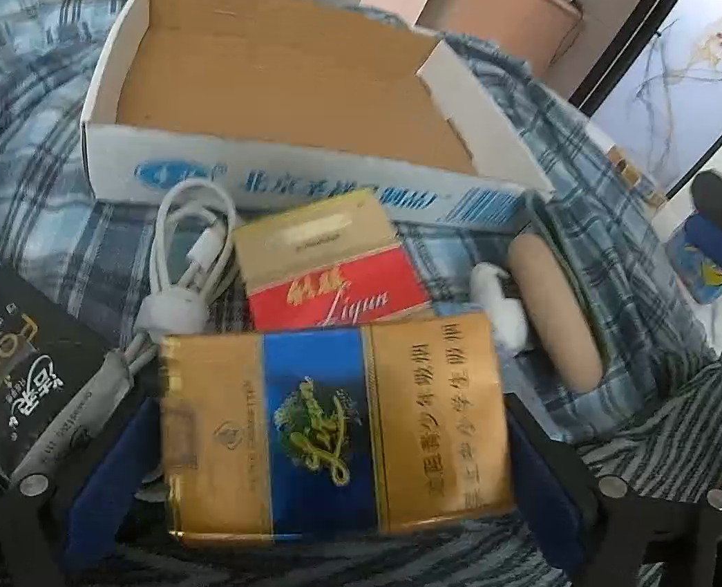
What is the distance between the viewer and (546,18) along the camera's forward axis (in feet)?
4.388

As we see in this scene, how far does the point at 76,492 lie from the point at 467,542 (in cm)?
10.6

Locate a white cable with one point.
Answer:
(193, 240)

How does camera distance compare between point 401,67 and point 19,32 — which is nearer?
point 19,32

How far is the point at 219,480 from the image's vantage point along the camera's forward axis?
0.087m

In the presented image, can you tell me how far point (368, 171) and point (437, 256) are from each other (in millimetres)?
65

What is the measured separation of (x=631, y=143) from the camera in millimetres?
1621

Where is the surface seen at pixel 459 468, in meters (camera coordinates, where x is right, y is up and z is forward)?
(0.024, -0.042, 0.094)

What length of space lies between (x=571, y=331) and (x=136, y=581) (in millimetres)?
168

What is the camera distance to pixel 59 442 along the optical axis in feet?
0.256

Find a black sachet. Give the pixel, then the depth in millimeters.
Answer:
(7,365), 80 millimeters

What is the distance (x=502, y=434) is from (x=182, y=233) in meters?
0.129

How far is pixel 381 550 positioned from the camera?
103 mm

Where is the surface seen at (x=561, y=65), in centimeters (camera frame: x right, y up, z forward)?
(96.9, 105.0, 162.9)

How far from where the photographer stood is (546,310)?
0.161 metres

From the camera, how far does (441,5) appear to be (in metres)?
1.222

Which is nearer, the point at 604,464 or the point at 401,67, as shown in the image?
the point at 604,464

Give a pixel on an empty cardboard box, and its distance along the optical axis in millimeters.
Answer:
(297, 178), 169 millimeters

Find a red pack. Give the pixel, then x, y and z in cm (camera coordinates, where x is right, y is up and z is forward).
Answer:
[331, 268], at (-1.0, 0.8, 14.2)

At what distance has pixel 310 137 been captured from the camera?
0.745ft
